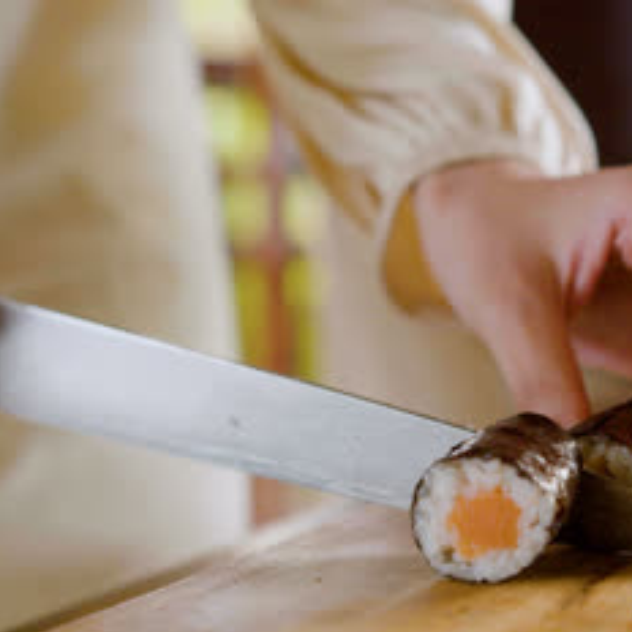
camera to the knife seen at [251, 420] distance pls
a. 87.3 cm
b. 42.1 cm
b
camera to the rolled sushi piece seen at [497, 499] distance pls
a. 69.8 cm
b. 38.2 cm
b
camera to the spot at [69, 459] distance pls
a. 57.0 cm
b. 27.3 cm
a
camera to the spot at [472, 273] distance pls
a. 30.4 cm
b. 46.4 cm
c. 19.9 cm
b
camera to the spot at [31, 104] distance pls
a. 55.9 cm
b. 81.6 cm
a
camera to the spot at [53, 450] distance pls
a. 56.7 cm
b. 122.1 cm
a
